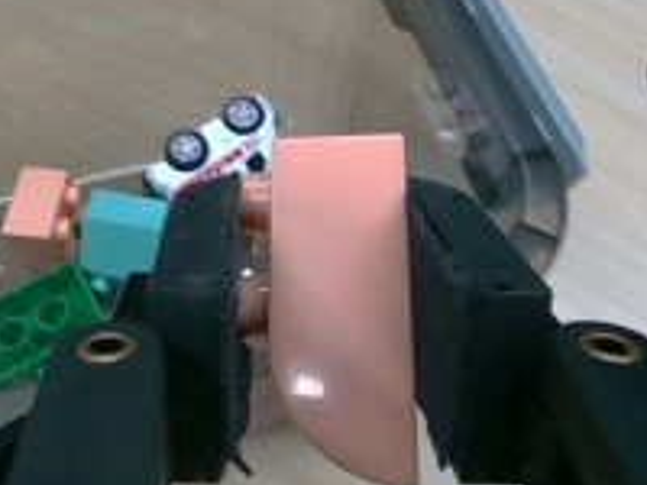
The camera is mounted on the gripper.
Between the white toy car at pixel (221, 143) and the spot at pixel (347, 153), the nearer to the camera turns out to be the spot at pixel (347, 153).
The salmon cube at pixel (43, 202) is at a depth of 268 mm.
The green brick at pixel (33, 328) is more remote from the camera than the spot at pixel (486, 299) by 181 mm.
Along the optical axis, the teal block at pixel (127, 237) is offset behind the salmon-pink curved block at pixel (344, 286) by 166 mm.
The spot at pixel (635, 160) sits 340 mm from the camera.
